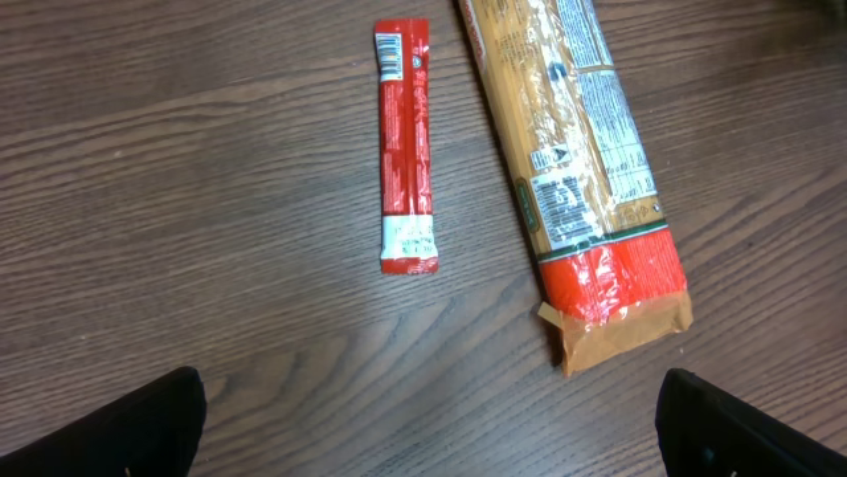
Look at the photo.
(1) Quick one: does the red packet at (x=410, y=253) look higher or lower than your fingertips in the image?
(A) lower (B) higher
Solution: B
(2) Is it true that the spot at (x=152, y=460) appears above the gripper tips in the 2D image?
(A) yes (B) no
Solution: B
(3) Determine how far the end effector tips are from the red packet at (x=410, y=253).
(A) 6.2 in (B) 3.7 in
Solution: A
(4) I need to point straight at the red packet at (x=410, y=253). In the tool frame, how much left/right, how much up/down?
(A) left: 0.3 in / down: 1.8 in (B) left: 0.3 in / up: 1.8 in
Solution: A
